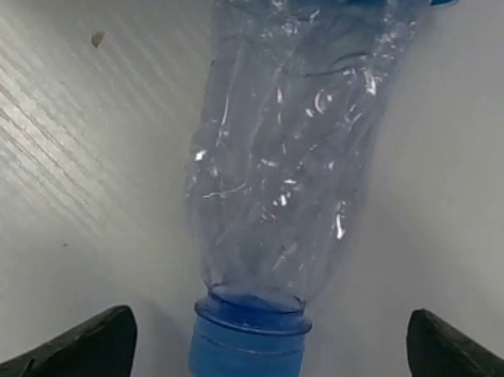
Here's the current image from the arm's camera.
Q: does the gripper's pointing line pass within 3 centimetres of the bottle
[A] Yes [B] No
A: B
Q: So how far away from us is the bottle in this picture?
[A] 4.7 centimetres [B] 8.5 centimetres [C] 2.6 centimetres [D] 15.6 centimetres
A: D
